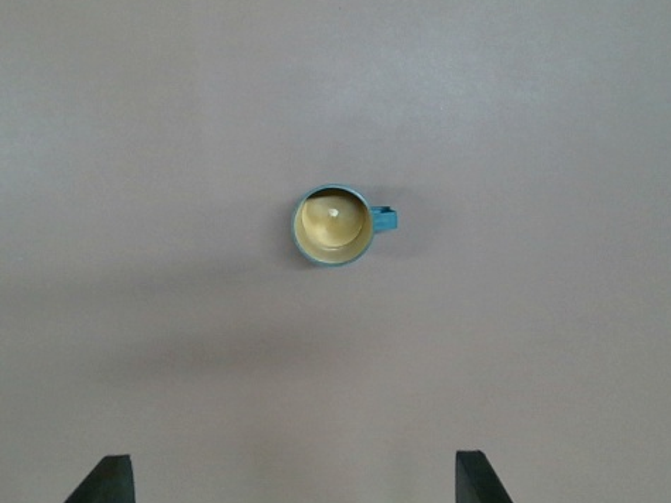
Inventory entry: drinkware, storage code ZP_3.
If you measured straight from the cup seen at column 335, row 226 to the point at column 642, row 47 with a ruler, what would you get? Around 38.6 centimeters, point to point.
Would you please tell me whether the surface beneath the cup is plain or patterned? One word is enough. Plain
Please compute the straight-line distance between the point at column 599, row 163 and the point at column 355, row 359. It comes to 36.1 centimeters.
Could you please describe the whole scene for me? A blue cup with a yellowish interior is seen from above, standing on its own on a pale greyish surface. Two dark gripper fingers are visible at the bottom edge of the photo, and they are not touching the cup.
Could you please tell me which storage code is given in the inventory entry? The storage code is ZP_3.
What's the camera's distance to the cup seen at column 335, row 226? 61.7 centimeters, roughly.
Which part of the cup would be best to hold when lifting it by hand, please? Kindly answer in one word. Handle
